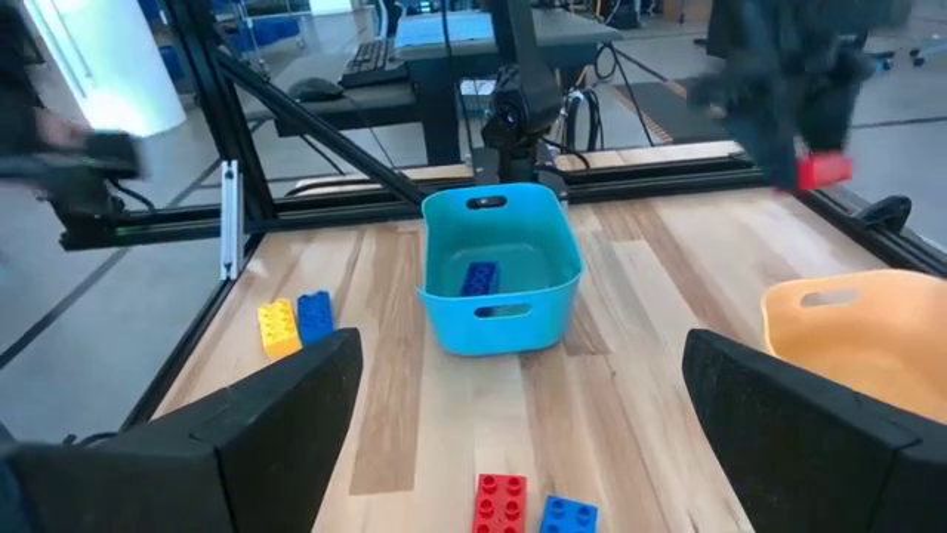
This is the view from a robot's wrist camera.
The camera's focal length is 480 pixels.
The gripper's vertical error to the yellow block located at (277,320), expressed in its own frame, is 15.5 cm down.
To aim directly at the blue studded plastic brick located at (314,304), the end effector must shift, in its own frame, down.
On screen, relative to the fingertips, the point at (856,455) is lower.
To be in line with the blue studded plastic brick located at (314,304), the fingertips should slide 18.0 cm left.
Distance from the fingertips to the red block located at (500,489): 24.7 cm.
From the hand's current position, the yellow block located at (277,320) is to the left.
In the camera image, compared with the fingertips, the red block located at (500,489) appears lower.
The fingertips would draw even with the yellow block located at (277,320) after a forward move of 32.4 cm.
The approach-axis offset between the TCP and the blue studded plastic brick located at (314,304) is 34.7 cm.
